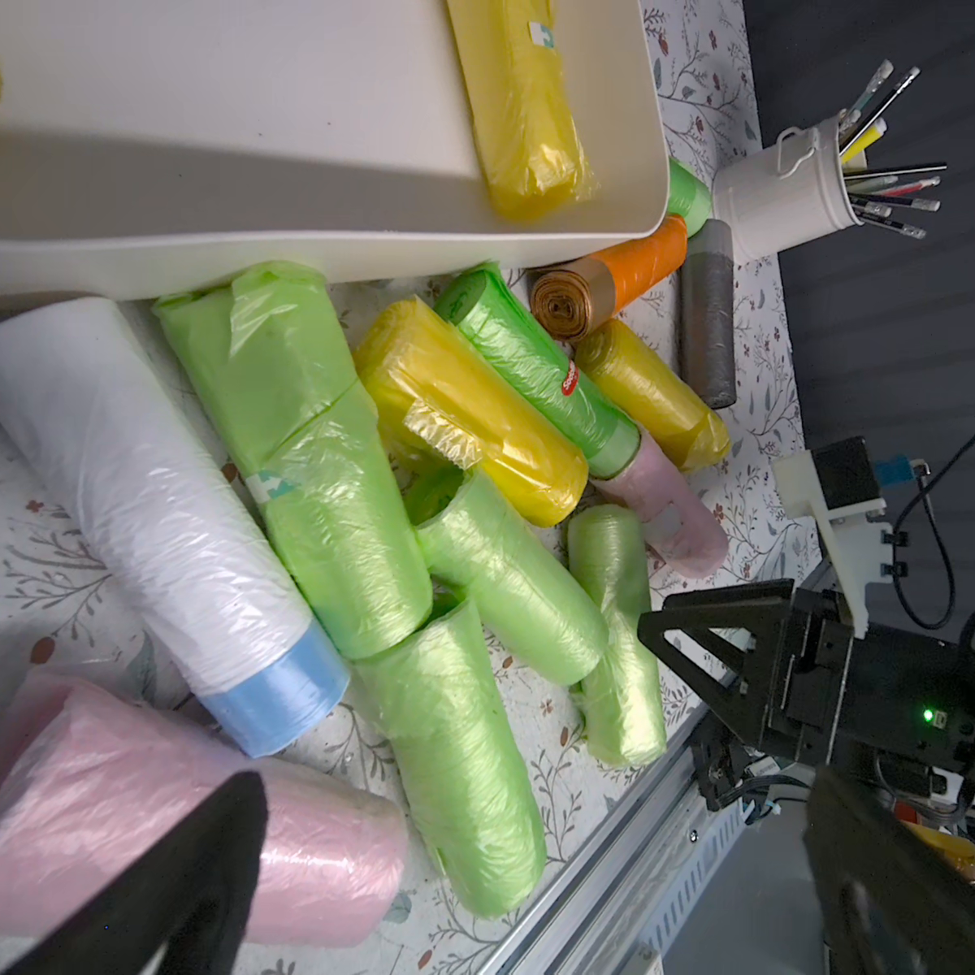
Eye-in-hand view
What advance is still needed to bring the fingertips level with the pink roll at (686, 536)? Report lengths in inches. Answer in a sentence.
The gripper's remaining advance to be level with the pink roll at (686, 536) is 10.5 in.

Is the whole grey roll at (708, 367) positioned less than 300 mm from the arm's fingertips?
No

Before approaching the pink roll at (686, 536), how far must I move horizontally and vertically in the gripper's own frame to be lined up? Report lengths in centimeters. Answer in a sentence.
The alignment correction needed for the pink roll at (686, 536) in the gripper's own frame is 11.0 cm right and 11.5 cm down.

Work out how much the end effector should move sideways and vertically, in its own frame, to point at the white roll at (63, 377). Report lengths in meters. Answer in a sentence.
In the gripper's own frame, pointing the fingers straight at the white roll at (63, 377) calls for a shift of 0.128 m left and 0.046 m up.

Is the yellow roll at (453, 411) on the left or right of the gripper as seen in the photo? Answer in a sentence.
Horizontally, the yellow roll at (453, 411) is offset from the gripper to the left.

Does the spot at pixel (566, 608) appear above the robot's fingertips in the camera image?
Yes.

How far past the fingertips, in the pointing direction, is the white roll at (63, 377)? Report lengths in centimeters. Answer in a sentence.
For the fingertips to be even with the white roll at (63, 377), the arm must advance 8.4 cm.

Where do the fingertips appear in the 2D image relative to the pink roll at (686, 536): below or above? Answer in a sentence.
The fingertips appear below the pink roll at (686, 536) in the 2D image.

